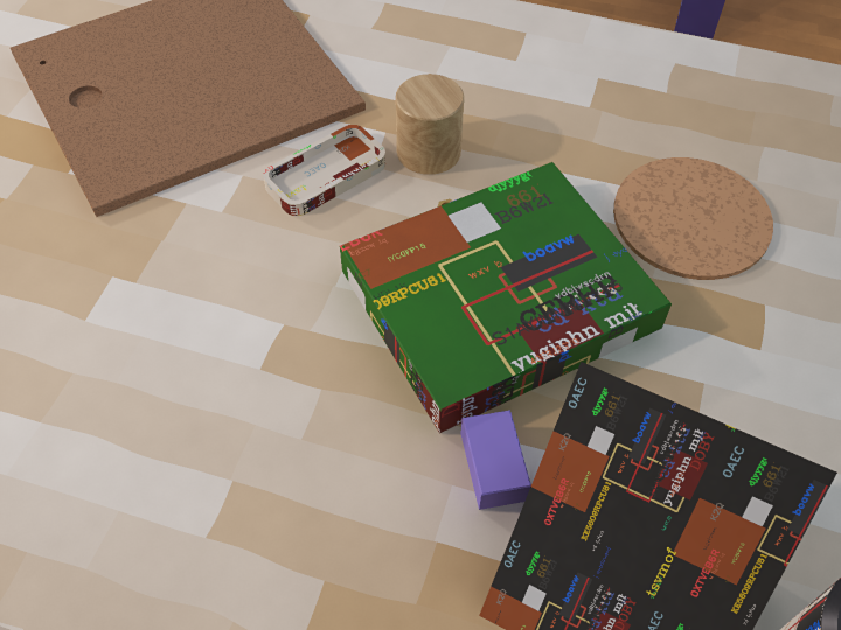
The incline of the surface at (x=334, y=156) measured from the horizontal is 0°.
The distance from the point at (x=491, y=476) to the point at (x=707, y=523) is 4.5 inches.
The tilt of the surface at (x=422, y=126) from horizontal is 90°.
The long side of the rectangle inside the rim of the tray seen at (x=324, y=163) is 2.9 inches.
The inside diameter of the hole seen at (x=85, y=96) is 0.9 inches.
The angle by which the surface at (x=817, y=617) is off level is 89°.
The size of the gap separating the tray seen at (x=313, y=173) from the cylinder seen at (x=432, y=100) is 0.4 inches.
